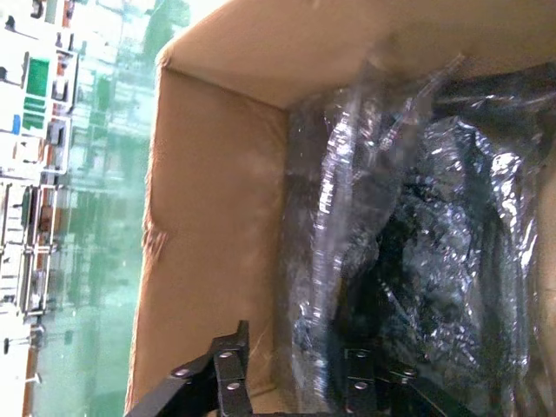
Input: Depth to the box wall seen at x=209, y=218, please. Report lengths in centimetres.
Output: 23.6 cm.
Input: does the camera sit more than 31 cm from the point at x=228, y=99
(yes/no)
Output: No.
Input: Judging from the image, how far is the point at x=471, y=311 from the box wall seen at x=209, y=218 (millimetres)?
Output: 164 mm.
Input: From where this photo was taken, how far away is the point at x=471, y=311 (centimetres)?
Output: 16.8 cm.
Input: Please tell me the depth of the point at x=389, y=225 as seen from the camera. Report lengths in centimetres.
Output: 20.4 cm.
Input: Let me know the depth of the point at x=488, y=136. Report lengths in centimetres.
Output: 16.8 cm.
